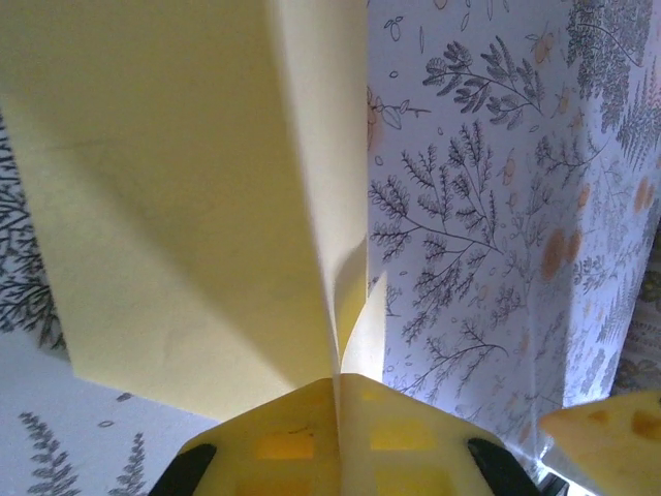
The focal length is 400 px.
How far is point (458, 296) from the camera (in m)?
0.208
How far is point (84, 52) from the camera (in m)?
0.081
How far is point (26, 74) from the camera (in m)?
0.076
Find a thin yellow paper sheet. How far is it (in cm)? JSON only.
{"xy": [200, 217], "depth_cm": 10.4}
